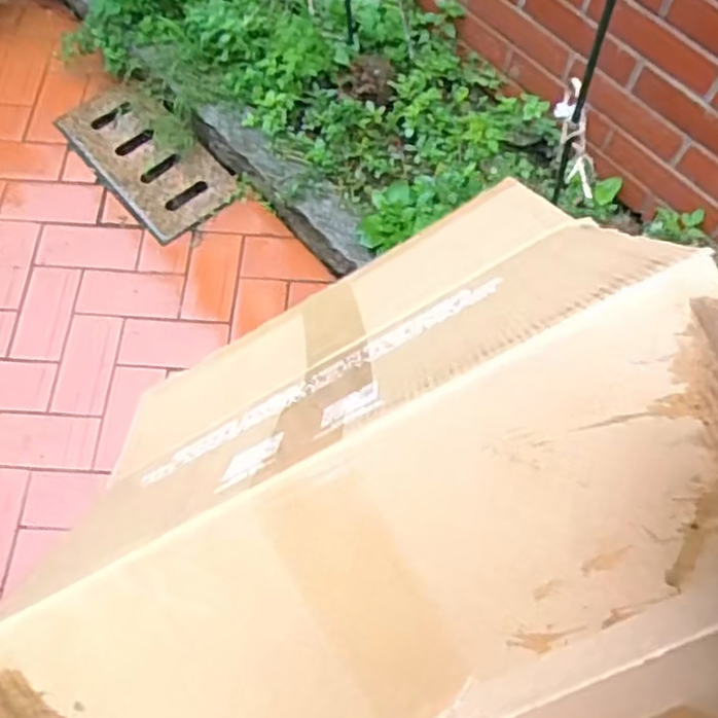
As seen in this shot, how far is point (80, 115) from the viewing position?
5.009 ft

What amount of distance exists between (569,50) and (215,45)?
664 millimetres

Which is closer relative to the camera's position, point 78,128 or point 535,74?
point 535,74

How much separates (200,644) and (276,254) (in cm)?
112.2

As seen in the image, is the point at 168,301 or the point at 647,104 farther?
the point at 168,301

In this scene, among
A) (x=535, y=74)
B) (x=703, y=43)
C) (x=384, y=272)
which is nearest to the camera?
(x=384, y=272)

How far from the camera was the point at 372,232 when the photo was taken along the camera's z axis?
1.259 m

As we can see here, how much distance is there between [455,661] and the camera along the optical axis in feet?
1.040

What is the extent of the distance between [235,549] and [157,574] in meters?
0.037

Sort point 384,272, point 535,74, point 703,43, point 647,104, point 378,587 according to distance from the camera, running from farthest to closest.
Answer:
point 535,74, point 647,104, point 703,43, point 384,272, point 378,587

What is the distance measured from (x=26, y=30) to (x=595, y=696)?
70.07 inches

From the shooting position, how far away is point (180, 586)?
323 mm

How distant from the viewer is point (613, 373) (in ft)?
0.957

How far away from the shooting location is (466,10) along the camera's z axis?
130.4 cm

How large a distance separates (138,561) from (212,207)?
1197 mm

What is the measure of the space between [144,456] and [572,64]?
103.2 cm

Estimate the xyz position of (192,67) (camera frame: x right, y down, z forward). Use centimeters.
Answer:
(-33.0, -57.9, 141.9)

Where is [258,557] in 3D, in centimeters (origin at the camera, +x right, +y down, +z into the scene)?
(-4.5, 8.9, 32.2)

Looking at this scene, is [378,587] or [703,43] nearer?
[378,587]

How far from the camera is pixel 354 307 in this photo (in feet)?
1.781

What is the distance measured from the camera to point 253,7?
139.9cm

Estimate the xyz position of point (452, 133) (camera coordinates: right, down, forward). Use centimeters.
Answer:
(17.5, -42.5, 134.3)

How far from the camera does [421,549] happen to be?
31.4cm
